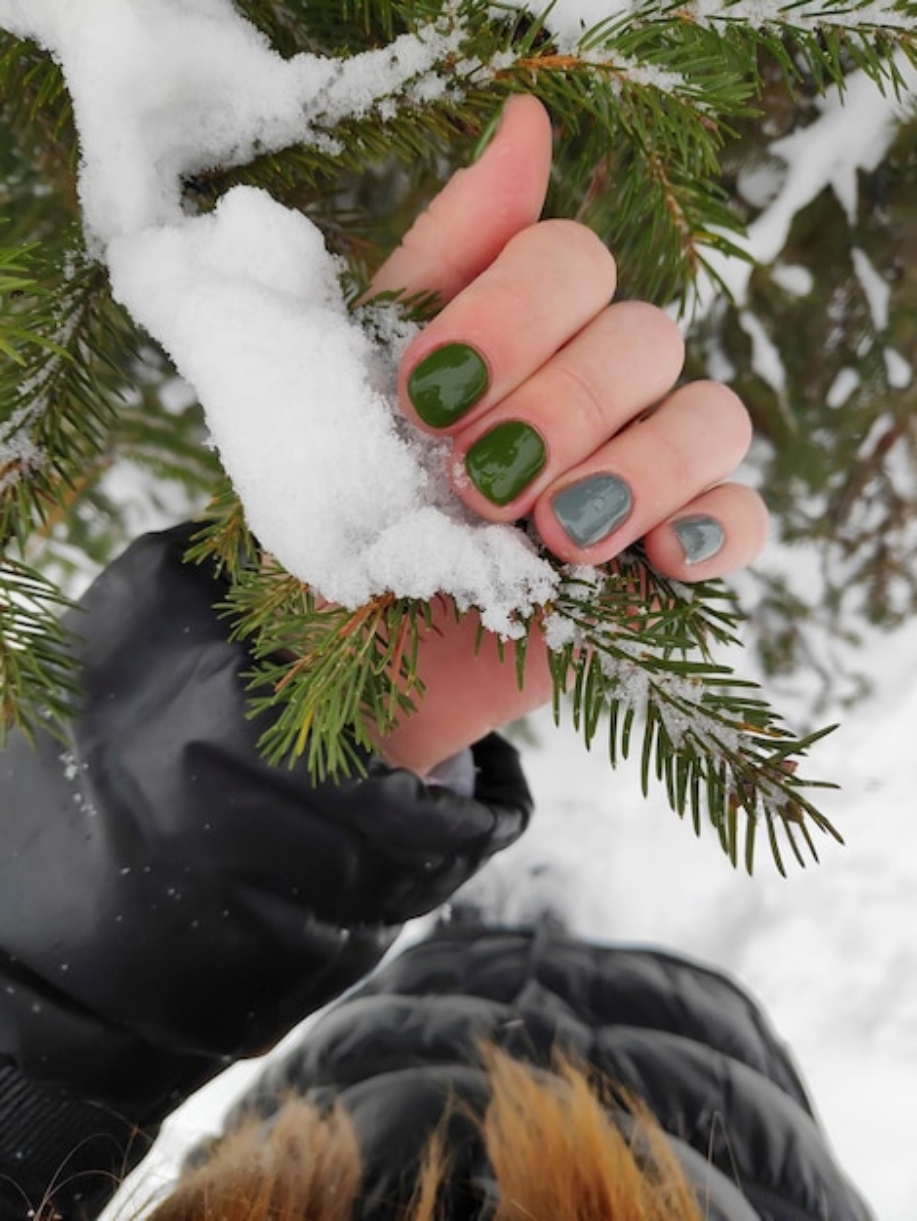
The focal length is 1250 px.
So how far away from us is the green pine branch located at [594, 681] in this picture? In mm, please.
194
